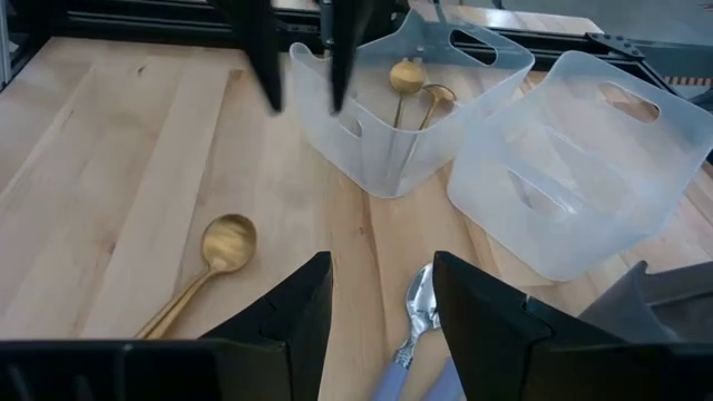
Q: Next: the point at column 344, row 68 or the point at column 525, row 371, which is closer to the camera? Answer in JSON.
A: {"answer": "point at column 525, row 371"}
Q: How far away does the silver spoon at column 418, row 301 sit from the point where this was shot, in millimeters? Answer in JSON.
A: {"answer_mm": 243}
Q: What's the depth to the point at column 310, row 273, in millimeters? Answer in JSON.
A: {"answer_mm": 88}
